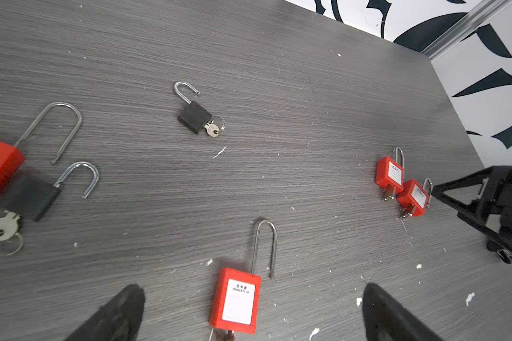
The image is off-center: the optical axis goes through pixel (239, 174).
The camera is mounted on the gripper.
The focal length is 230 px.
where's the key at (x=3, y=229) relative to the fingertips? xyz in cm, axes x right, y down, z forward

(-18.7, -0.7, 8.0)

